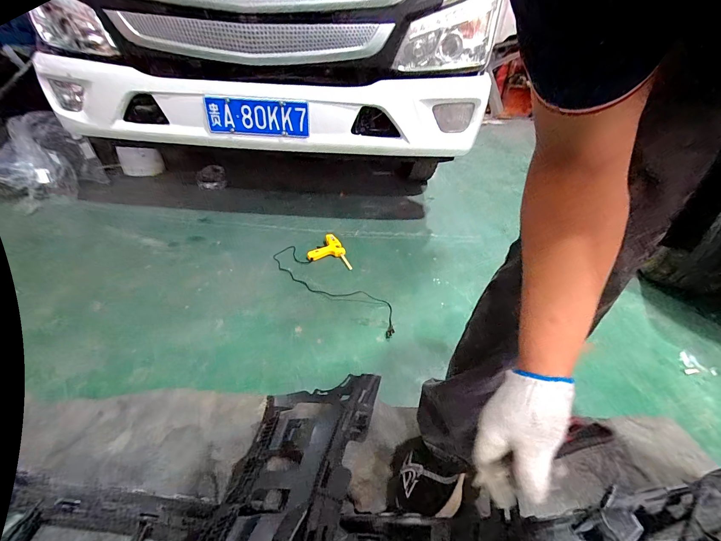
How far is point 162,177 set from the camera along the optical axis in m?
2.17

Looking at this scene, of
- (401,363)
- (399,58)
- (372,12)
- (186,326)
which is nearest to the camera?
(401,363)

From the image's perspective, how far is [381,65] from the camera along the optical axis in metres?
1.26

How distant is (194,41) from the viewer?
4.117 ft

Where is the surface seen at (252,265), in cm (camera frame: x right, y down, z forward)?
(-43.9, -2.2, 130.1)

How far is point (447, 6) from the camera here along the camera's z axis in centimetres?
115.6

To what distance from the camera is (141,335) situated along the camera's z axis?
3.082 ft

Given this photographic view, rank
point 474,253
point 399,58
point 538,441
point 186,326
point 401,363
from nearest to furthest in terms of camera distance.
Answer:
1. point 538,441
2. point 401,363
3. point 186,326
4. point 399,58
5. point 474,253

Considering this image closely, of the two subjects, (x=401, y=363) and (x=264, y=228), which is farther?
(x=264, y=228)

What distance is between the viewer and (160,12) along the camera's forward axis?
119.4 cm

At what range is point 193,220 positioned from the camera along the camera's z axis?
1601 millimetres

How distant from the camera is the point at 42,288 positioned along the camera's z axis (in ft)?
3.46

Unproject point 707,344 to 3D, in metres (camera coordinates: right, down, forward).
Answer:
(1.089, 0.232, 1.004)

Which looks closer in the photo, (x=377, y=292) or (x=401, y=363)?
(x=401, y=363)

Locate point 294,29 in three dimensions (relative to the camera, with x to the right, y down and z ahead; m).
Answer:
(-0.245, -0.899, 1.191)

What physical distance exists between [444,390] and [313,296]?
2.094 ft

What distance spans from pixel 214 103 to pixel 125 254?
711mm

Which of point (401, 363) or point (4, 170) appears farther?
point (4, 170)

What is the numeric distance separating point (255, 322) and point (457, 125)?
1.14 m

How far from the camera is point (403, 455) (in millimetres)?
656

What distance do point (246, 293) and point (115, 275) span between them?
49.7cm

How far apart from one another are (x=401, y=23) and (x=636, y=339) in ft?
4.46

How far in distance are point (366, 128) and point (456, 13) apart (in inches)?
19.90
